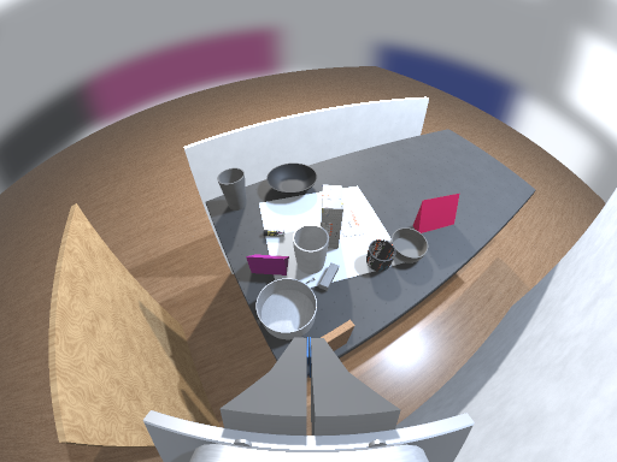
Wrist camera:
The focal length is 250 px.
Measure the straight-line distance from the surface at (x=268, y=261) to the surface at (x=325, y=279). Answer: Approximately 12.2 cm.
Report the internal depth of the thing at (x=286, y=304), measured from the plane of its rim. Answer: Approximately 3.9 cm.
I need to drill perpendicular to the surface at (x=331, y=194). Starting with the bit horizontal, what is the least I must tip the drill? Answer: Approximately 90 deg.
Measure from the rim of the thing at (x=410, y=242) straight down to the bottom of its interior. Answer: Approximately 2.7 cm.
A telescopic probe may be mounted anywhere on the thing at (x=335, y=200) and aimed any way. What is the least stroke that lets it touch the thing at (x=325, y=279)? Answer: Approximately 4.8 cm.
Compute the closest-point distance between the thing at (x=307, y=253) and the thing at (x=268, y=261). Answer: Approximately 1.7 cm.
